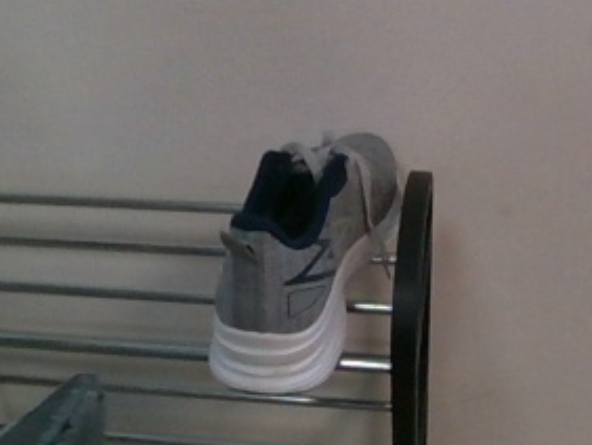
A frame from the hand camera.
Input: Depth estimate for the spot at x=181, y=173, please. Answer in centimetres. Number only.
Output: 73.3
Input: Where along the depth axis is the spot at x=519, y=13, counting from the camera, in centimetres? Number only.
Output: 60.3
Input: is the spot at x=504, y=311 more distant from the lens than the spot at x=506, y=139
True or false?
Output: true
